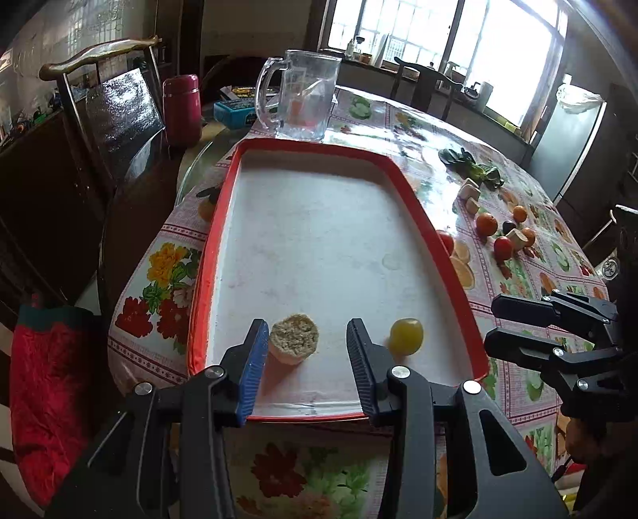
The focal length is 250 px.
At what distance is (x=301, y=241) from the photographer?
22.3 centimetres

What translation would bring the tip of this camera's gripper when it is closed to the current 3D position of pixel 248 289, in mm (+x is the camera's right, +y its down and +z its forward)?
(-45, -14, 53)

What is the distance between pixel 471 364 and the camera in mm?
153

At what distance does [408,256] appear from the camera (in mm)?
236

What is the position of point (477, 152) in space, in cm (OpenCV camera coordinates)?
(44.0, -28.2, 47.6)

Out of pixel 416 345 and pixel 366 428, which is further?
pixel 416 345

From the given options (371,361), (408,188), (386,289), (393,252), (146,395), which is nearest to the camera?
(146,395)

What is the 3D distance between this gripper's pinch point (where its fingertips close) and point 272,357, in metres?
0.044

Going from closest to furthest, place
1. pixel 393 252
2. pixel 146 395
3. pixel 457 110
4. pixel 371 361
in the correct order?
pixel 146 395 < pixel 371 361 < pixel 393 252 < pixel 457 110

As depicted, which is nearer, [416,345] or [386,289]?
[416,345]

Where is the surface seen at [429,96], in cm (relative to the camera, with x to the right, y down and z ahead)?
(76.2, -102.9, 113.2)

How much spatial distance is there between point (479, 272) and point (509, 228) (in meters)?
0.163

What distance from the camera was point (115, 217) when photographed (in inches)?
9.84

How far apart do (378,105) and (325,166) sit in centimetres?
31.2

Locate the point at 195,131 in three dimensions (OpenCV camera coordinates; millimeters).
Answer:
(-204, -239, 371)

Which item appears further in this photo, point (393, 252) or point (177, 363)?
point (393, 252)

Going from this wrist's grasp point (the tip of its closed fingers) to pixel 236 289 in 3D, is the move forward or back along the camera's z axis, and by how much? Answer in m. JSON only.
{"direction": "forward", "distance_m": 0.051}

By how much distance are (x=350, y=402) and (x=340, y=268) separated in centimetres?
11.2

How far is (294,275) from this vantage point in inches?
7.84

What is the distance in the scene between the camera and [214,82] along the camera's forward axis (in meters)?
1.349

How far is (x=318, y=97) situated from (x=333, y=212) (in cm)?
18.6

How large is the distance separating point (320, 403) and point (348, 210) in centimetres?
19.6

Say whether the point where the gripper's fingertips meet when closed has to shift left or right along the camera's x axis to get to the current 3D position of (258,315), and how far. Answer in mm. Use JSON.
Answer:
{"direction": "left", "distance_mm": 35}

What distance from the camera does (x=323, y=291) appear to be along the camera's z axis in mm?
194

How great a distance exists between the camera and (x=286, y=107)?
0.301 metres

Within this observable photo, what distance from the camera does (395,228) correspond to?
0.260 meters

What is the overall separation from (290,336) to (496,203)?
49.2 centimetres
